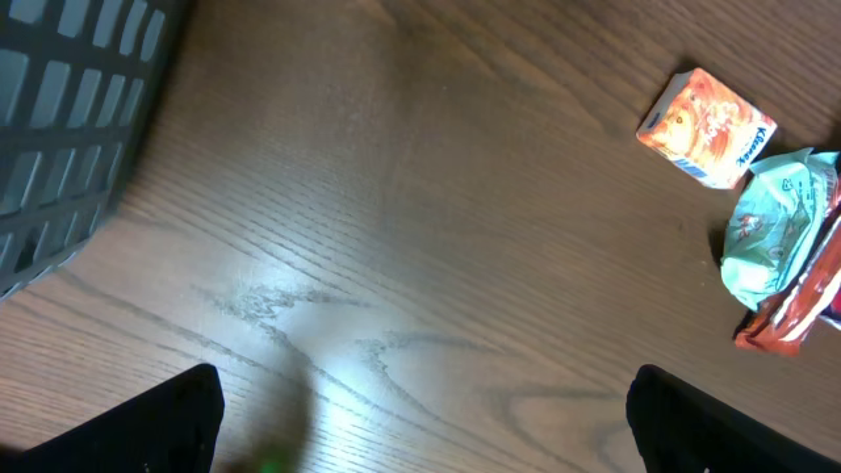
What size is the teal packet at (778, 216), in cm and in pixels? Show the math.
True size ≈ 12.1 cm
Edges: (744, 303), (806, 149)
Size in pixels = √((806 - 744)² + (303 - 149)²) = 166 px
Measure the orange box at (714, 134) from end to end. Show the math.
True size ≈ 7.5 cm
Edges: (659, 97), (751, 160)
Size in pixels = √((751 - 659)² + (160 - 97)²) = 112 px
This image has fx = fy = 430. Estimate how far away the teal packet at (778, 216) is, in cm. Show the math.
Distance from the camera = focal length × true size / size in pixels = 430 × 12.1 / 166 = 31.3 cm
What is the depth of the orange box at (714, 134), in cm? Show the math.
Distance from the camera = focal length × true size / size in pixels = 430 × 7.5 / 112 = 28.8 cm
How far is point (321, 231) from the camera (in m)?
0.303
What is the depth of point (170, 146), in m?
0.281
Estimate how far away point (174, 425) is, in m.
0.082
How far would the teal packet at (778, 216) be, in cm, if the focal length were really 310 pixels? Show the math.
Distance from the camera = focal length × true size / size in pixels = 310 × 12.1 / 166 = 22.6 cm
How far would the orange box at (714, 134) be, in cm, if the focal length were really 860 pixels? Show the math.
Distance from the camera = focal length × true size / size in pixels = 860 × 7.5 / 112 = 57.6 cm
